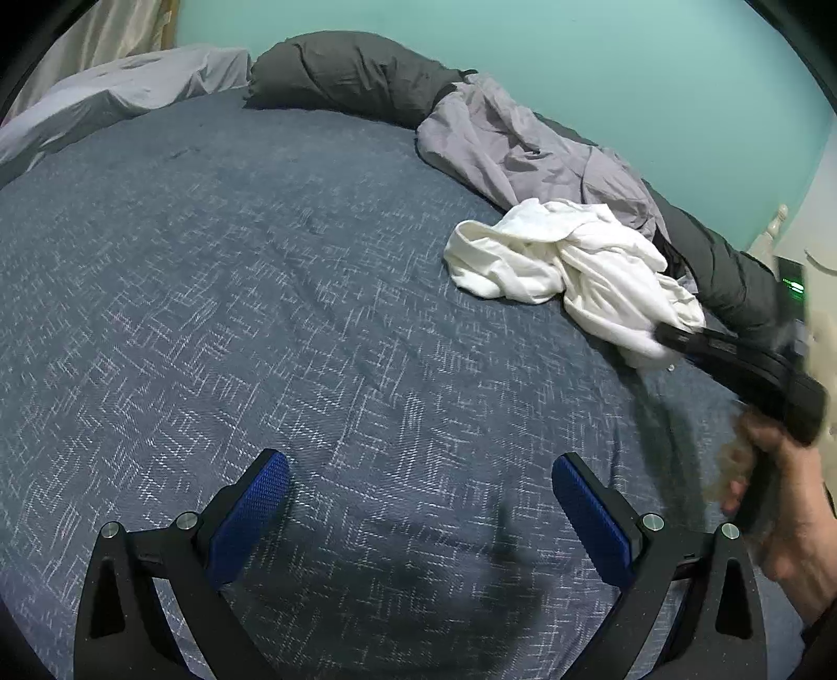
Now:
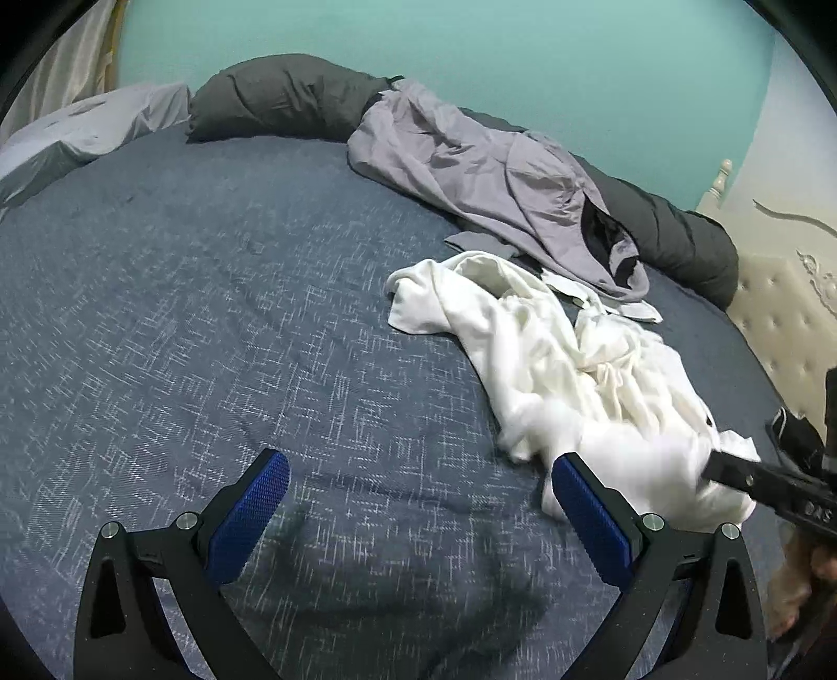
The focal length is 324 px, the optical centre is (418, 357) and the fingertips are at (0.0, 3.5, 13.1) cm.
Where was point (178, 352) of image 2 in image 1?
[213, 342]
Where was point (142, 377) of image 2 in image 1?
[164, 368]
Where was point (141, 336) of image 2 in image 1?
[169, 315]
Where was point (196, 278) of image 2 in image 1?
[245, 252]
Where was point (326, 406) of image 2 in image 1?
[396, 436]
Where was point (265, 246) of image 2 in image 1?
[328, 226]
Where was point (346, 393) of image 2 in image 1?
[419, 421]
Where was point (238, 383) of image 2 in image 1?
[288, 393]
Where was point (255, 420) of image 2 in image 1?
[306, 444]
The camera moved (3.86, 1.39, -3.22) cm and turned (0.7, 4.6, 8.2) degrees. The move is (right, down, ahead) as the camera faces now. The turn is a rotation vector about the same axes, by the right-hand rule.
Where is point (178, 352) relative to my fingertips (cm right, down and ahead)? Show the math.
Match in image 1: (213, 342)
Lens distortion: too large to triangulate
Estimated depth ~ 17.7 cm
Right of the camera ~ -16.5 cm
Down from the camera ~ -0.4 cm
From the fingertips = (right, down, depth) - fingertips = (-16.5, -0.4, 17.7) - (0.0, 3.5, 13.1) = (-16.5, -3.9, 4.6) cm
Would the fingertips close on that exact spot? no
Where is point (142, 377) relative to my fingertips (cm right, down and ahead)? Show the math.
Match in image 1: (164, 368)
Lens distortion: too large to triangulate
Estimated depth ~ 15.4 cm
Right of the camera ~ -18.2 cm
Down from the camera ~ 1.3 cm
From the fingertips = (right, down, depth) - fingertips = (-18.2, 1.3, 15.4) - (0.0, 3.5, 13.1) = (-18.2, -2.2, 2.3) cm
Would the fingertips close on that exact spot? no
